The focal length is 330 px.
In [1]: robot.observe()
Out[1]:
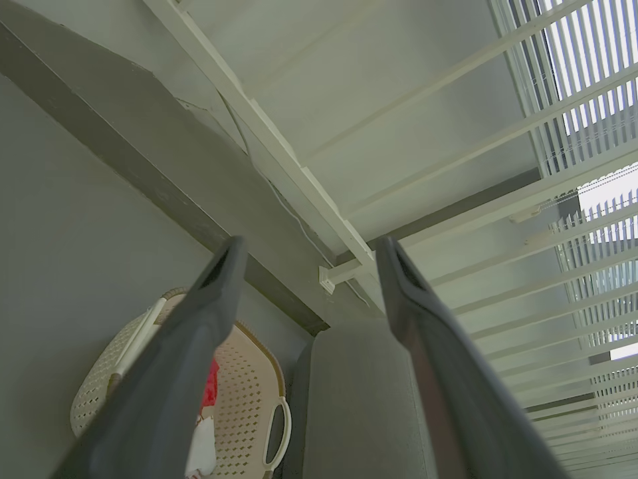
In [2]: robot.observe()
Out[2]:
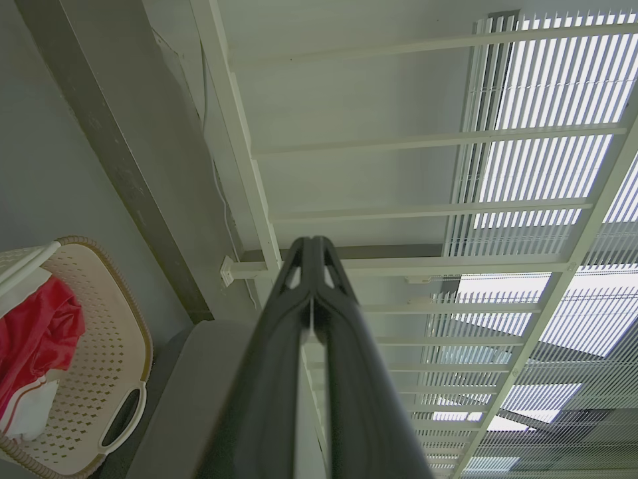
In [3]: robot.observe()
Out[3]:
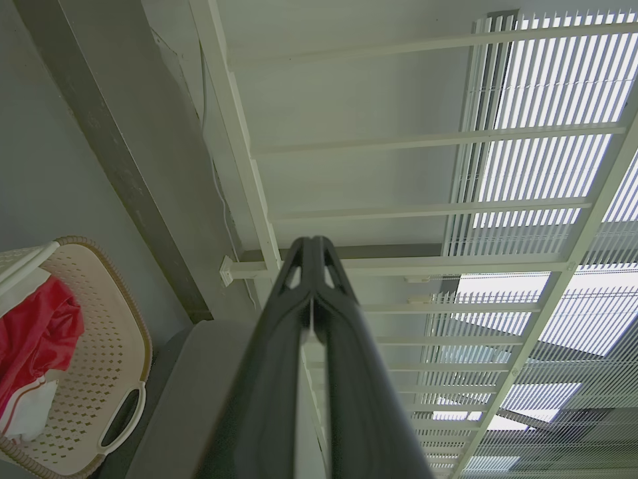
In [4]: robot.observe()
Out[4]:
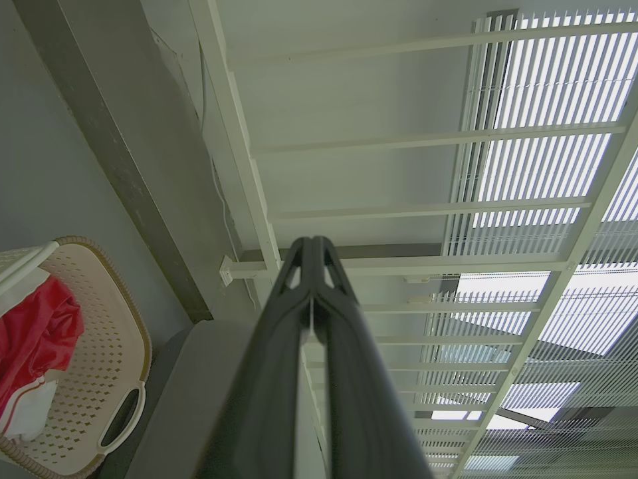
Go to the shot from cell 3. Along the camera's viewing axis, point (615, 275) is 117.2cm out.
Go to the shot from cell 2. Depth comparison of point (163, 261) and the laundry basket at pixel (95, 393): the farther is point (163, 261).
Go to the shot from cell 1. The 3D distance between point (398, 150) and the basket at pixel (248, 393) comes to 81.2cm.
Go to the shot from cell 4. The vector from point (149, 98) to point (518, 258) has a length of 104.6cm.
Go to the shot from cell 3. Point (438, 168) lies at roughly 104.5cm from the camera.
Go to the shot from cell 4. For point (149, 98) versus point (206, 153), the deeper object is point (206, 153).
